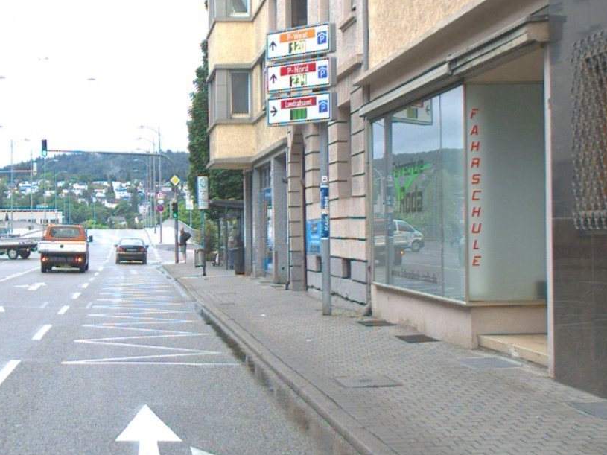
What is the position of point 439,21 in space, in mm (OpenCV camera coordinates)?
(1782, -2597, 16250)

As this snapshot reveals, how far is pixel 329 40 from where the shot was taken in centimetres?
2312

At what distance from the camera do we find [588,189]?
36.0 feet

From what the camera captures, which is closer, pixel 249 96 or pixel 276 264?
pixel 276 264

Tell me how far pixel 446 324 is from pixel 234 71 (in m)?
24.5

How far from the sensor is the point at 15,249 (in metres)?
71.7

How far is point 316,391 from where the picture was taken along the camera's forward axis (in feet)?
39.6

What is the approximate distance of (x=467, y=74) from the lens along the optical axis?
1410 cm

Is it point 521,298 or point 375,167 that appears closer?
point 521,298

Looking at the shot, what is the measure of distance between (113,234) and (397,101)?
156 feet

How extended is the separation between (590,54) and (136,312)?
50.7 ft

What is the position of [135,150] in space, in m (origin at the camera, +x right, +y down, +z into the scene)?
(-8.90, -3.93, 63.20)

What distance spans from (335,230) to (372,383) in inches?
466

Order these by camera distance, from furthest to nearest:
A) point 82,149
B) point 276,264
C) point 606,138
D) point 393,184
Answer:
point 82,149 → point 276,264 → point 393,184 → point 606,138

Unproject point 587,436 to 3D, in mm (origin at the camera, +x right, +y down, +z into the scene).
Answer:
(2073, 1470, 9167)

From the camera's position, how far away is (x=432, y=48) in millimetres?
16047

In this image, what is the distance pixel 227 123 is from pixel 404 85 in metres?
21.2

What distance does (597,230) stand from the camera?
10.8 meters

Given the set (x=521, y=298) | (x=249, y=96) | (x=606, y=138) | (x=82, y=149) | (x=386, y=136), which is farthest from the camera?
(x=82, y=149)

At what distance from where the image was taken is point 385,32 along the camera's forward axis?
19.6 metres

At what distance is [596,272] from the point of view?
35.9 ft

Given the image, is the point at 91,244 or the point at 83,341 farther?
the point at 91,244

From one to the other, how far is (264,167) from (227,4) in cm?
527
